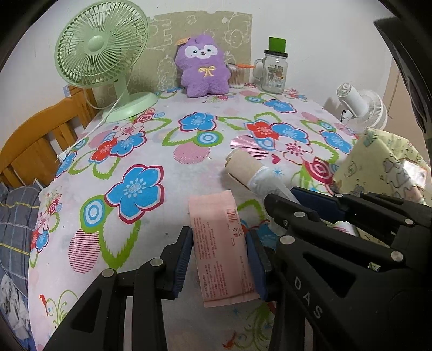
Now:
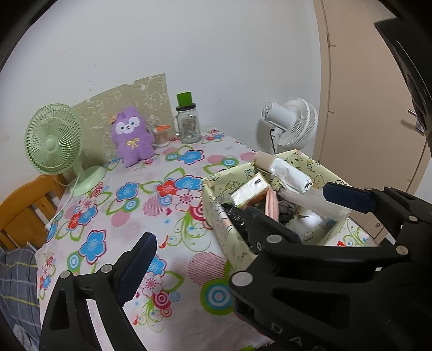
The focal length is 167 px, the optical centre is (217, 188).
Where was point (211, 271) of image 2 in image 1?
hidden
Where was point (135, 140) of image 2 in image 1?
[211, 68]
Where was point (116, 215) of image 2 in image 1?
[183, 147]
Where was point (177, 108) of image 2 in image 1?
[266, 51]
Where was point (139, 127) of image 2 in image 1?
[218, 56]
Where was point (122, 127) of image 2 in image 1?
[194, 51]
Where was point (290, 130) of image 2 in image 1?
[360, 118]
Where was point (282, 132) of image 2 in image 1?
[351, 117]
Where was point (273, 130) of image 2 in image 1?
[344, 112]
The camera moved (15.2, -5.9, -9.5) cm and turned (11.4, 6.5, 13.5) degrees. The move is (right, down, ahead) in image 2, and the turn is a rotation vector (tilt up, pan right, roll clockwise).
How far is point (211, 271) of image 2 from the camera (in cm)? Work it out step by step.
In image 1: hidden, so can't triangulate
Depth by eye: about 22.8 cm
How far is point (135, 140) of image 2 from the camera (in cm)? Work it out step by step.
In image 1: (211, 68)
Lens distortion: too large to triangulate
Depth by eye: about 49.4 cm
